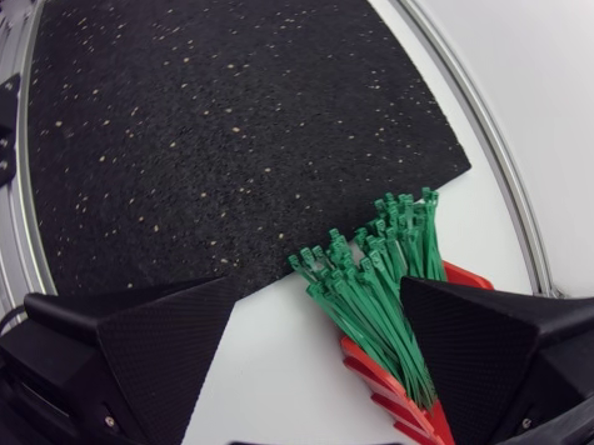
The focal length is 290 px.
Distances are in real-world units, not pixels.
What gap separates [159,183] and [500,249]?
1.753 ft

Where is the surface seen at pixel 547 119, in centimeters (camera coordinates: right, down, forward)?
(42.8, -17.5, 32.3)

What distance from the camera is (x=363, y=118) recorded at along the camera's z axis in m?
0.350

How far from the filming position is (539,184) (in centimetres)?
38.9

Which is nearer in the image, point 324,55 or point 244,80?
point 244,80

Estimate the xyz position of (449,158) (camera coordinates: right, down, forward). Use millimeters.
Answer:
(234, -98, 385)

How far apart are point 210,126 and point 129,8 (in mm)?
266

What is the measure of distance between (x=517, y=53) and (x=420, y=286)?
1.670 feet

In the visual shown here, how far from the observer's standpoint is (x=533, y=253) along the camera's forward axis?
0.414 metres

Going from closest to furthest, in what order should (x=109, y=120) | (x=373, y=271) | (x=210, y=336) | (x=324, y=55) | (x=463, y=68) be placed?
(x=210, y=336), (x=373, y=271), (x=109, y=120), (x=324, y=55), (x=463, y=68)

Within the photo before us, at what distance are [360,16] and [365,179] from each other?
0.306 metres

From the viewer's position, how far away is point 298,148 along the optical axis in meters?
0.318

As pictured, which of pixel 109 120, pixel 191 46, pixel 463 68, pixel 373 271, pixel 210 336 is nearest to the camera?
pixel 210 336

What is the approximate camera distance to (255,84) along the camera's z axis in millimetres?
315

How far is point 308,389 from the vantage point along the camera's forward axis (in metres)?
0.288

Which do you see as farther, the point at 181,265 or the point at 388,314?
the point at 181,265

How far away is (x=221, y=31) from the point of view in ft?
1.025

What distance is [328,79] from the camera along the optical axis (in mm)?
345

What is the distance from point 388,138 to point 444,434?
15.40 inches

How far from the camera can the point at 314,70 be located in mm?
341

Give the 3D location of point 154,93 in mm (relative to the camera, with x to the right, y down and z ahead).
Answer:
(-171, -148, 279)

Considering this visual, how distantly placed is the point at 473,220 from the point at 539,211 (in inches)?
7.40

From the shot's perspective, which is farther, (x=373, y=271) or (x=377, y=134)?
(x=377, y=134)
